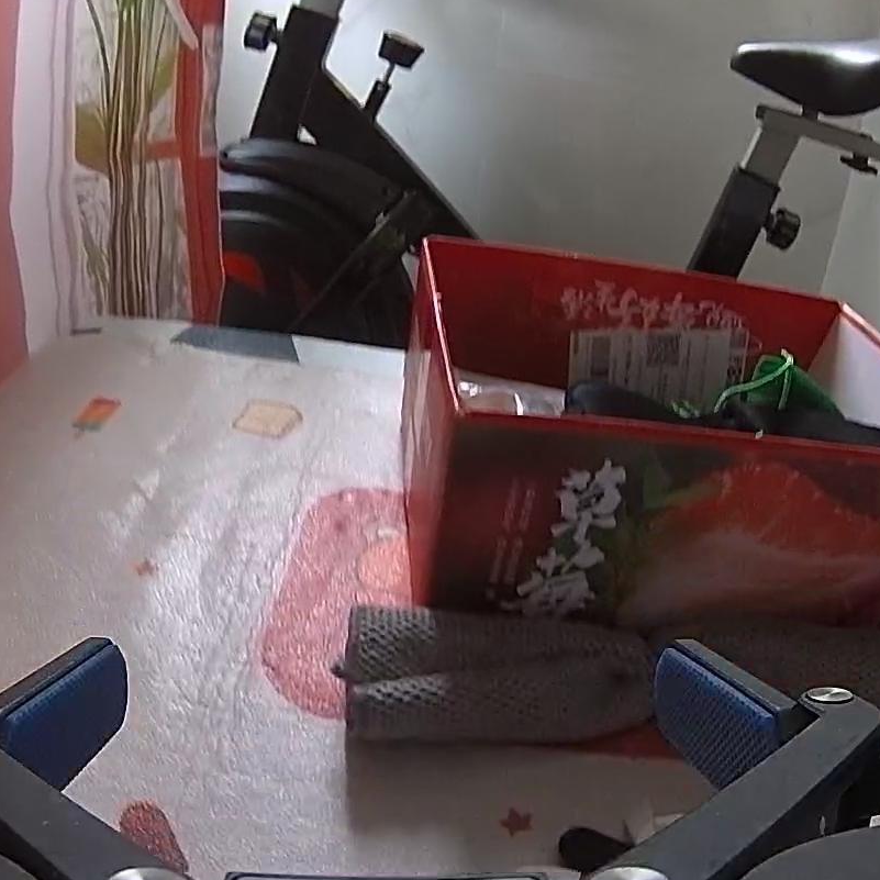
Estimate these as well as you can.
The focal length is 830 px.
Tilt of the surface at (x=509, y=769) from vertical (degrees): 90
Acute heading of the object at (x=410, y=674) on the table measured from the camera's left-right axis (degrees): 9
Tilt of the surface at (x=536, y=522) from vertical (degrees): 0
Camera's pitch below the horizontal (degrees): 30
